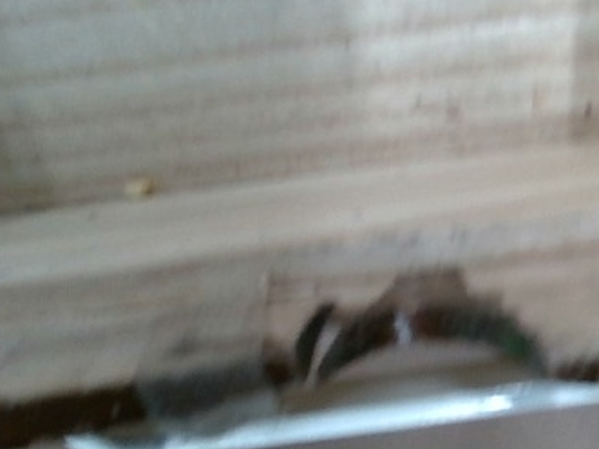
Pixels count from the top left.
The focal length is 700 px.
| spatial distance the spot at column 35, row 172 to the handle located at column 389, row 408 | 0.107 metres |
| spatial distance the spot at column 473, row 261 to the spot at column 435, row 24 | 0.060 metres |
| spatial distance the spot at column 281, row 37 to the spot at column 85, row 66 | 0.045 metres |
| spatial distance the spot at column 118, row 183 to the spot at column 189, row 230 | 0.027 metres |
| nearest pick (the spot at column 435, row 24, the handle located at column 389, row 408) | the handle located at column 389, row 408 |
